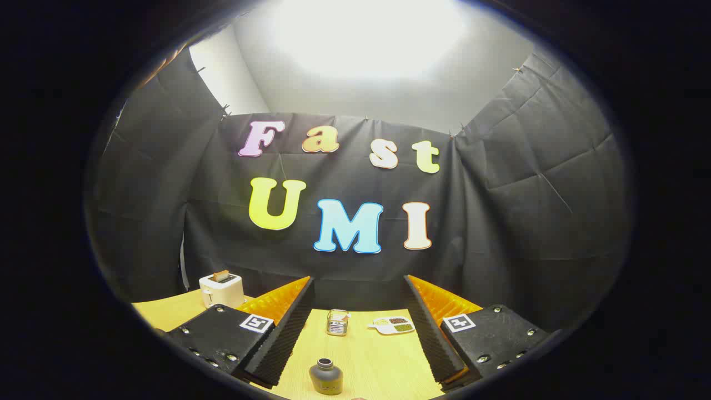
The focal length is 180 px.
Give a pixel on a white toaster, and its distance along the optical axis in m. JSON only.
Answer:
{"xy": [221, 289], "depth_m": 0.455}

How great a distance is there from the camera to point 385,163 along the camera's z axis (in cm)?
101.0

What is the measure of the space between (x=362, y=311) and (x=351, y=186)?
2.376 ft

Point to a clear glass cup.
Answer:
[337,321]

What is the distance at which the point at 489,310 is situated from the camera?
65mm

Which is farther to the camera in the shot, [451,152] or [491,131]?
[451,152]

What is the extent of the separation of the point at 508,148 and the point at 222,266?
1693 millimetres

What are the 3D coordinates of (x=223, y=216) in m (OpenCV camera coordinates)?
(-0.802, 0.064, 0.844)

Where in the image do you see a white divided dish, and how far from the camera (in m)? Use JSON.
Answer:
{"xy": [393, 325], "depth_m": 0.564}

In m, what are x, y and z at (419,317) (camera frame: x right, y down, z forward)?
(0.038, 0.082, 0.093)

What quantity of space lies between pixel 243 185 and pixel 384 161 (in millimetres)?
853

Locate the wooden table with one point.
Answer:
[377,361]

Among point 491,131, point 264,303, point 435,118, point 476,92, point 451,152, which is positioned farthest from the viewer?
point 435,118

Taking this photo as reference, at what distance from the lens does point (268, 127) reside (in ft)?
3.47

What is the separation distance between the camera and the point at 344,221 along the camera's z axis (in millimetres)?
878

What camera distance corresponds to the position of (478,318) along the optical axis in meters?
0.06

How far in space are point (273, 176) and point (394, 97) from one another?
2.18m

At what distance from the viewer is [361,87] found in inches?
79.79

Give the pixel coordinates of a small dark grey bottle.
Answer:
(326,377)

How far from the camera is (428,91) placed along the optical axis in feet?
6.12

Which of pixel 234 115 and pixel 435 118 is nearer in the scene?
pixel 234 115

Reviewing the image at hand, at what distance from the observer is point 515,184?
0.57 m
